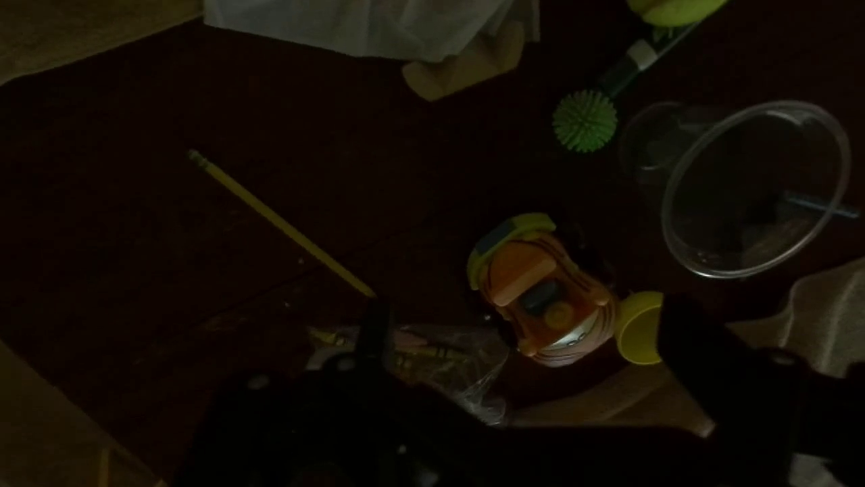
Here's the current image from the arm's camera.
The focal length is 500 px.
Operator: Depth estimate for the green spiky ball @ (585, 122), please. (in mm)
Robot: About 311 mm.
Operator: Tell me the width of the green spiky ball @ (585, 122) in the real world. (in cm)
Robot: About 3.9 cm.
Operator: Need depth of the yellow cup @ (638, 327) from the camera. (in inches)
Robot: About 15.1 in.
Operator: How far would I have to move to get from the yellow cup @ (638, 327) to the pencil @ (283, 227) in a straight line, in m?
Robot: About 0.276 m.
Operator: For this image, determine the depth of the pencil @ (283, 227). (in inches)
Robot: About 13.7 in.
